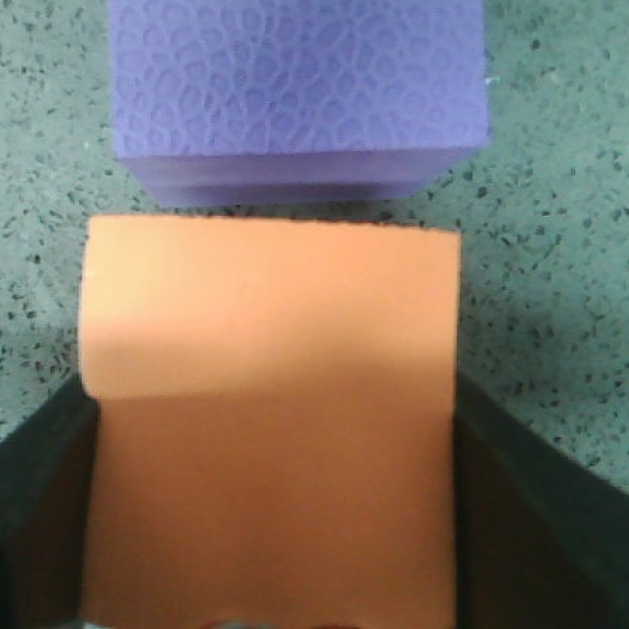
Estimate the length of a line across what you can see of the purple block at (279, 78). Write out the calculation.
Physical span ≈ 5.9 cm
Edges: (113, 78), (483, 78)
Span in the image = 483 − 113 = 370 px
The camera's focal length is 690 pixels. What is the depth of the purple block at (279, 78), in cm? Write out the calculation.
Depth = focal length × physical span ÷ span in the image = 690 × 5.9 ÷ 370 = 11.0 cm
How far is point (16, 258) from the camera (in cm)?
17.0
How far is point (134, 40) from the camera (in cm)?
11.3
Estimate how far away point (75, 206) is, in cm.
17.0
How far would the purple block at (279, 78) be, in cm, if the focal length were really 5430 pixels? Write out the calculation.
Depth = focal length × physical span ÷ span in the image = 5430 × 5.9 ÷ 370 = 86.6 cm
